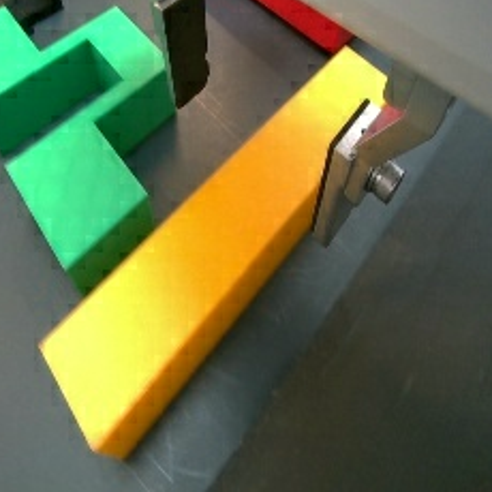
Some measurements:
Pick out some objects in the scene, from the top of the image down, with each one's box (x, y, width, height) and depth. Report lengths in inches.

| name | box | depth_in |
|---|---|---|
| yellow rectangular block | [41, 49, 344, 409] | 4.8 |
| green block | [6, 118, 146, 175] | 6.2 |

